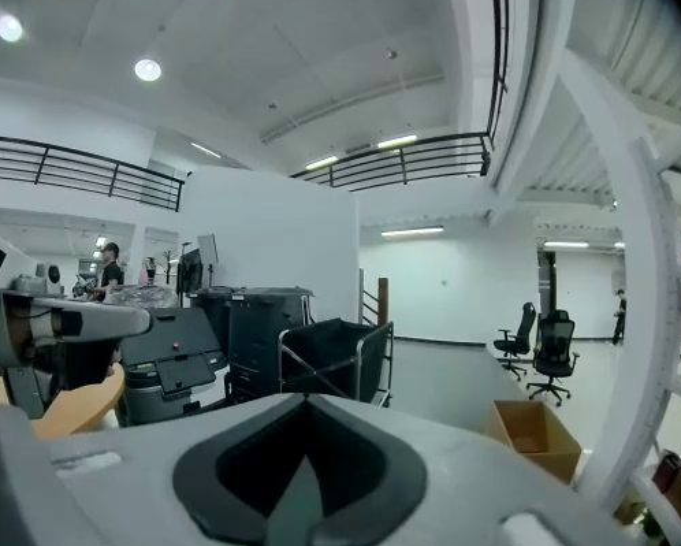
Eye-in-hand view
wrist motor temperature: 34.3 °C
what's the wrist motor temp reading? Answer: 34.3 °C
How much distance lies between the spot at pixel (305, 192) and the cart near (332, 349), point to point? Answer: around 1.77 meters
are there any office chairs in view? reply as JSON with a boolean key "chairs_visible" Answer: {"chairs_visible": true}
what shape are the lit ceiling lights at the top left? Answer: round
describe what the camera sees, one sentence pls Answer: A wide-angle view of a large white indoor space with a railed upper level, black bins and equipment on the left, and swivel chairs and a cardboard box on the right.
